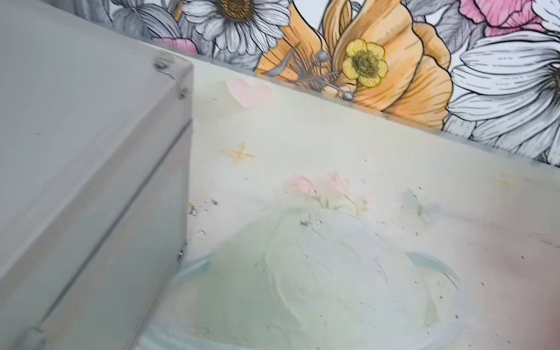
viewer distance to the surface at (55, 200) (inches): 5.0
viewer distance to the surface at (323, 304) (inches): 11.4
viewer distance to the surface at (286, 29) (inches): 17.7
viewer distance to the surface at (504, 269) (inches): 13.5
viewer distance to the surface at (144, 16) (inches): 18.8
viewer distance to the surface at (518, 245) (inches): 14.4
